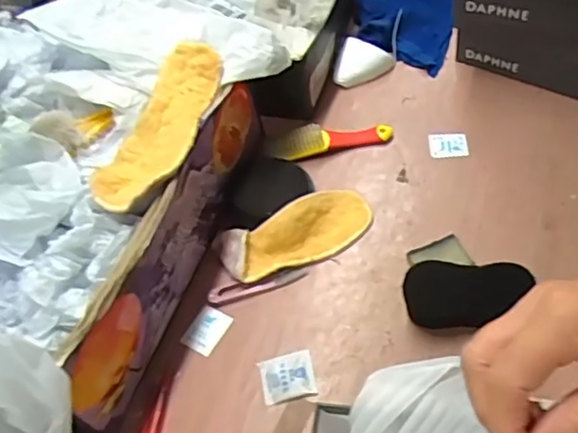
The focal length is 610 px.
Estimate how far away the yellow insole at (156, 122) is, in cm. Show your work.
Endpoints: (213, 48), (110, 212)
Physical size ≈ 18.4 cm
Size in the image = √((213 - 110)² + (212 - 48)²) = 194 px
Distance = focal length · physical size / size in the image = 610 · 18.4 / 194 = 57.9 cm
